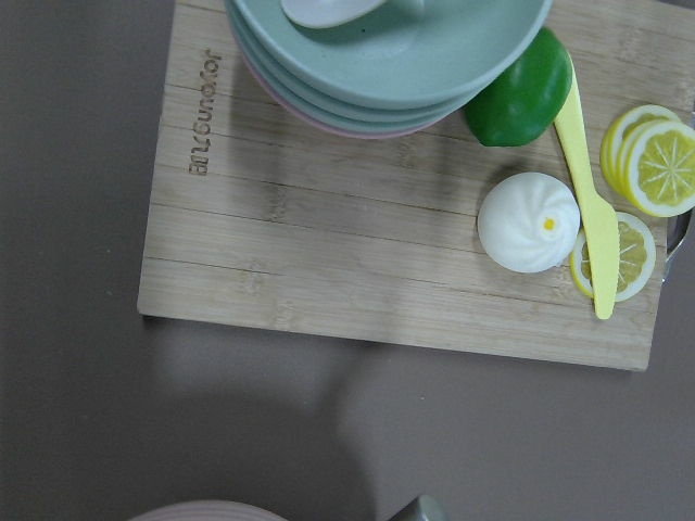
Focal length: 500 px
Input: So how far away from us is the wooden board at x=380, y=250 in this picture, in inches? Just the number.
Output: 12.1
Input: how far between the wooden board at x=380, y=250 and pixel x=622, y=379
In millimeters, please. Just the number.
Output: 201
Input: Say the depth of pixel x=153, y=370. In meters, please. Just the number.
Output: 0.310
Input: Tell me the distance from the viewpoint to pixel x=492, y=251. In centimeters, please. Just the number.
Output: 30.1
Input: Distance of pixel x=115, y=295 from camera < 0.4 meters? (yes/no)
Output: Yes
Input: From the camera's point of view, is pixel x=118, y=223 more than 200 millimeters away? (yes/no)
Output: Yes
